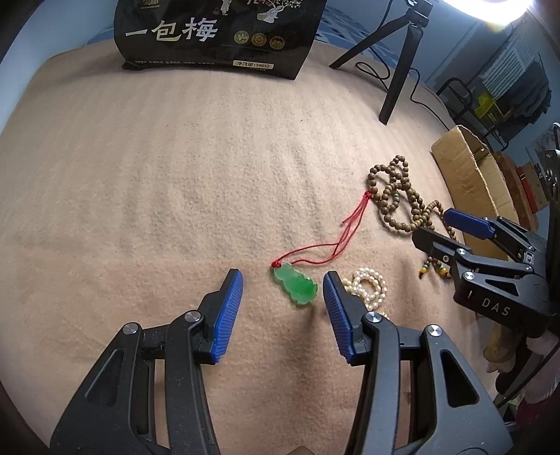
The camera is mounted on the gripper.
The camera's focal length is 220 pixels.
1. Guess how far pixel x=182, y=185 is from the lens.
13.4 centimetres
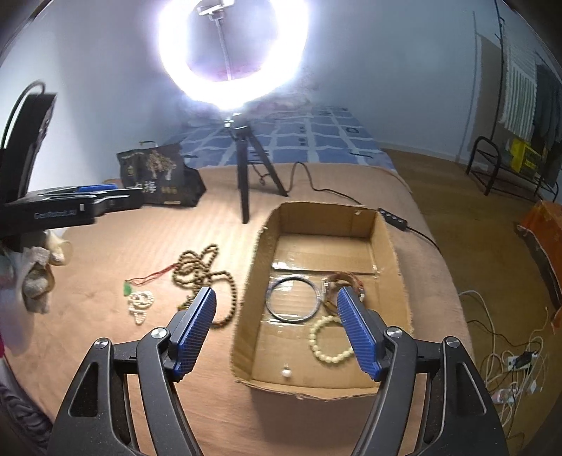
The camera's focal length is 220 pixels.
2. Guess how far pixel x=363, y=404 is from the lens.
16.9 centimetres
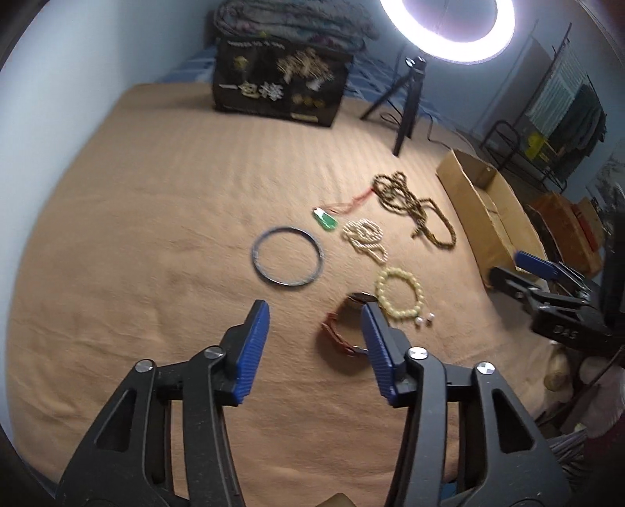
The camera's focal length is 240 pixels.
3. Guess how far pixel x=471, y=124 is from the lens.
165.4 centimetres
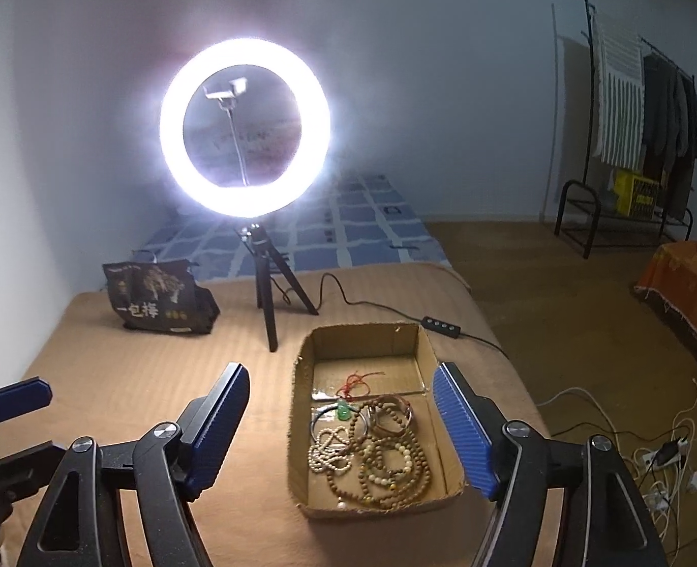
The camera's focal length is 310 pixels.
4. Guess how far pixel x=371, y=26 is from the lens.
121.1 centimetres
